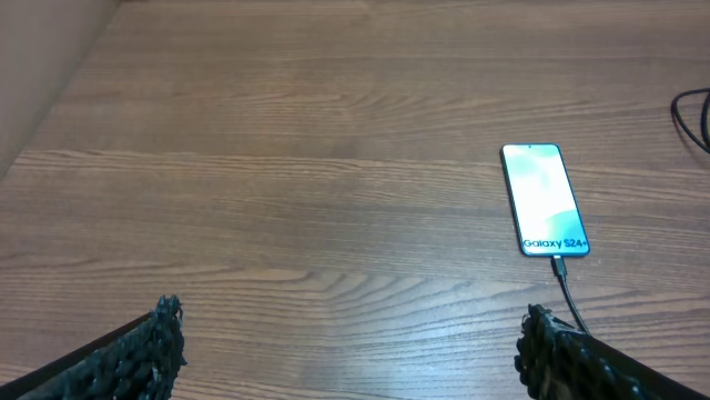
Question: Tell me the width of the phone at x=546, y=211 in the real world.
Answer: roughly 78 mm

